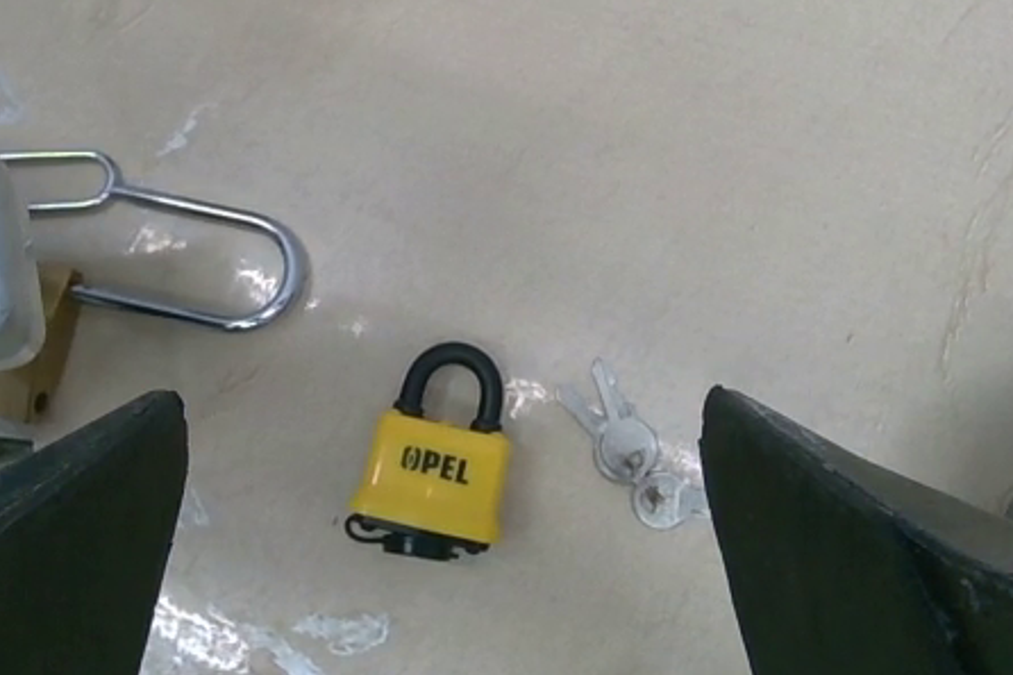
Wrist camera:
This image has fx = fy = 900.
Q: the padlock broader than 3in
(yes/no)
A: no
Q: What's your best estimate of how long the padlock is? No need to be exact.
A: 3in
